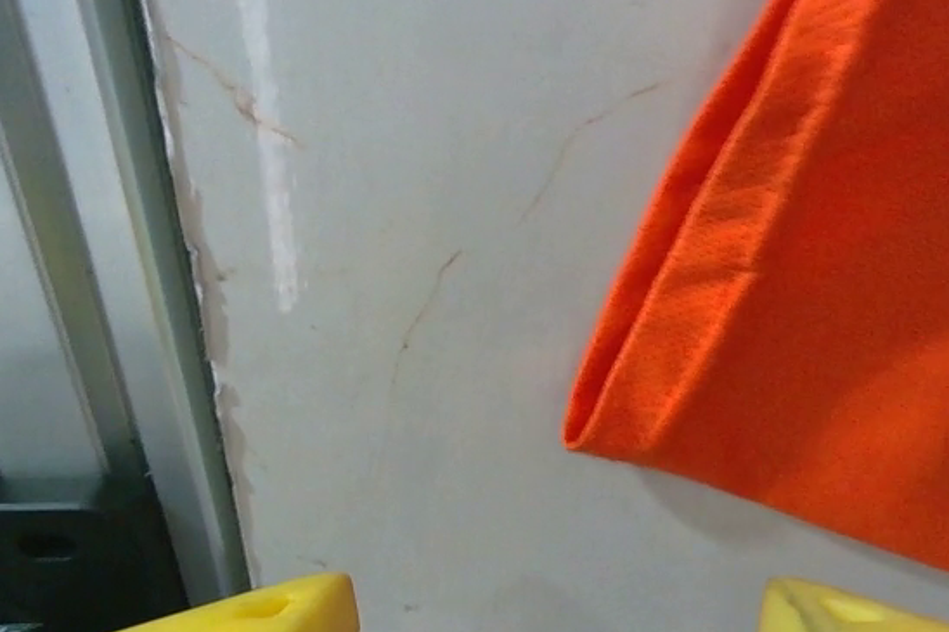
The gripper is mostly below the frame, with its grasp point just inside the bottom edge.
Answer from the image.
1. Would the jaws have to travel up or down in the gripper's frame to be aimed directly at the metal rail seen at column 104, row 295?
up
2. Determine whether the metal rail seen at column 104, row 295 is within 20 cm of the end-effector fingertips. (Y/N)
Y
